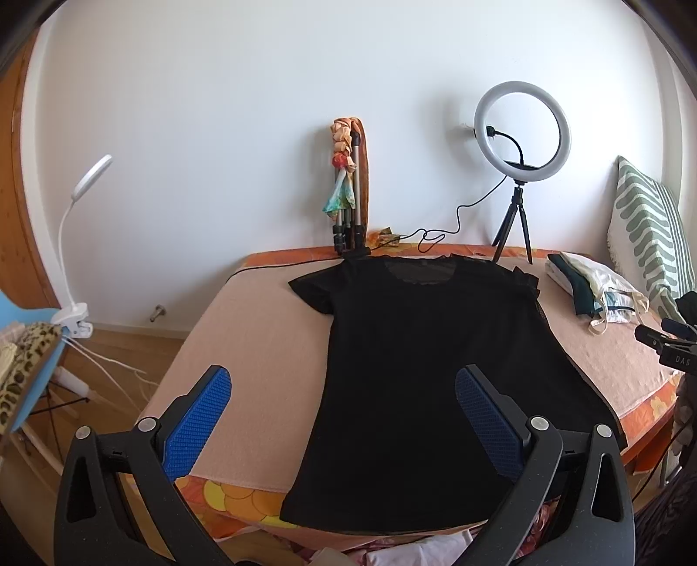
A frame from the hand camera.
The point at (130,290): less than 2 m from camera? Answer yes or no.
yes
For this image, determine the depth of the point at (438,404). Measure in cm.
around 27.5 cm
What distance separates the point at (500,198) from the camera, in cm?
around 62.2 cm
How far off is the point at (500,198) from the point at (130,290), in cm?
around 130.4 cm
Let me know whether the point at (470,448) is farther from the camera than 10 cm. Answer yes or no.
yes
